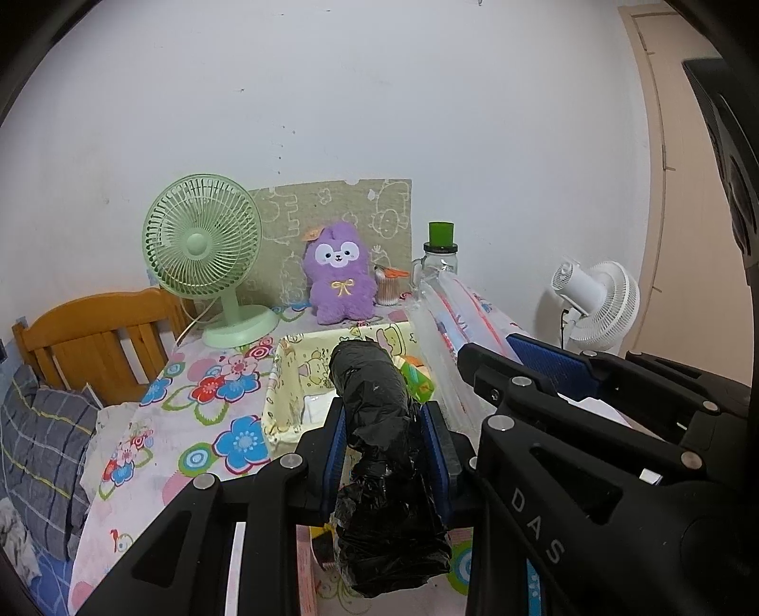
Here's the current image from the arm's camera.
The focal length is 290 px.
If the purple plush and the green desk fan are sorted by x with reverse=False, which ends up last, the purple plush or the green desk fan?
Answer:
the purple plush
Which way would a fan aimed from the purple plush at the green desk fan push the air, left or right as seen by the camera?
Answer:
left
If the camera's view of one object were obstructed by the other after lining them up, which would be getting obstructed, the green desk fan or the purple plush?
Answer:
the purple plush
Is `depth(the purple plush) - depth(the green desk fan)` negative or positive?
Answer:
positive
